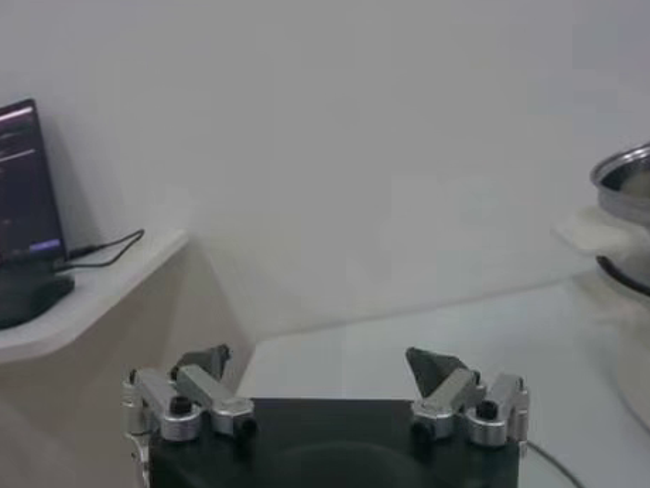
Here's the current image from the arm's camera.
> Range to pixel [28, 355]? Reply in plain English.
I'd estimate 408 mm.
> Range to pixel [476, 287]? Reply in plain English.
I'd estimate 721 mm.
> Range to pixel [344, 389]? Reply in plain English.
I'd estimate 588 mm.
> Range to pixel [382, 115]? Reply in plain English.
I'd estimate 661 mm.
